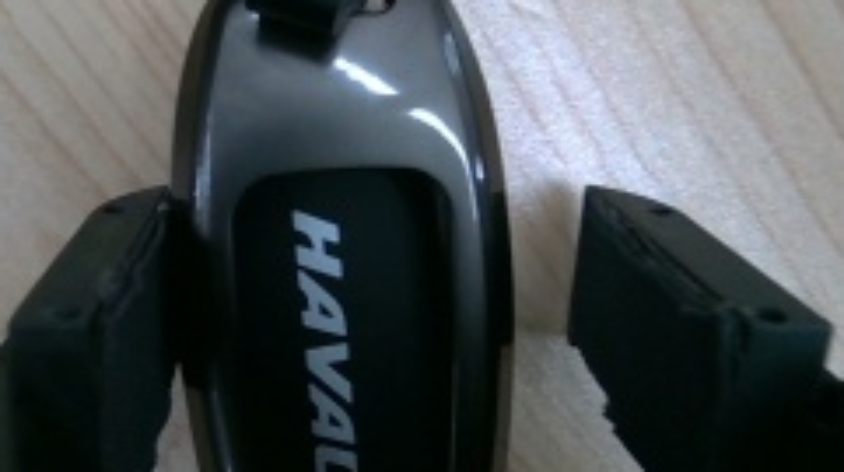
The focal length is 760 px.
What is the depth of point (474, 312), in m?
0.079
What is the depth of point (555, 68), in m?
0.107
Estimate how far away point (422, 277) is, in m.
0.080
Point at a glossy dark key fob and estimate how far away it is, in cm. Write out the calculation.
Position in the image: (344, 288)
Opposite edges: (184, 298), (509, 286)
Apparent size = √((509 − 184)² + (298 − 286)²) = 325 px
True size ≈ 3.5 cm
Distance from the camera = focal length × true size ÷ apparent size = 760 × 3.5 ÷ 325 = 8.2 cm
